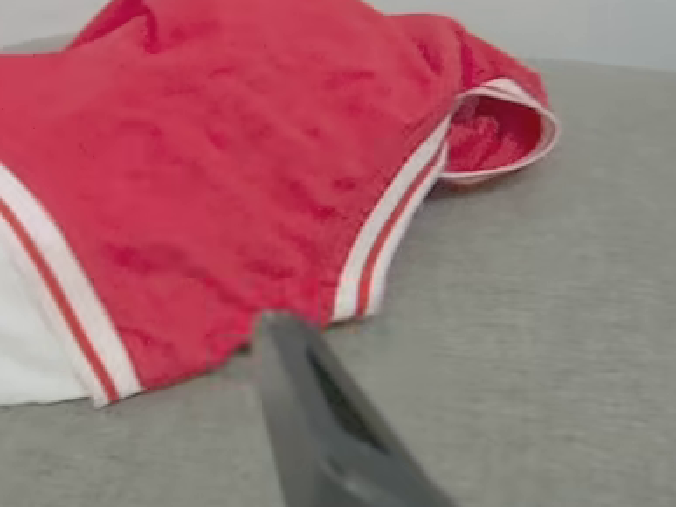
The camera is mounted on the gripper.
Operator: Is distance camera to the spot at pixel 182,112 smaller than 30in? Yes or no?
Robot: Yes.
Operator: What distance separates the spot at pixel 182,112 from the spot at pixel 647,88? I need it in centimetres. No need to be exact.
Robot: 27cm.
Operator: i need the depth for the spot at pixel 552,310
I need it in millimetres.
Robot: 314mm.
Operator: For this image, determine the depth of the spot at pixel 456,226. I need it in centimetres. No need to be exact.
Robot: 35cm.
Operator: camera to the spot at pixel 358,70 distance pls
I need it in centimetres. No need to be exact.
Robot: 32cm.
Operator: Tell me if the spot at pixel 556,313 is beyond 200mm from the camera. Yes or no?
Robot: Yes.
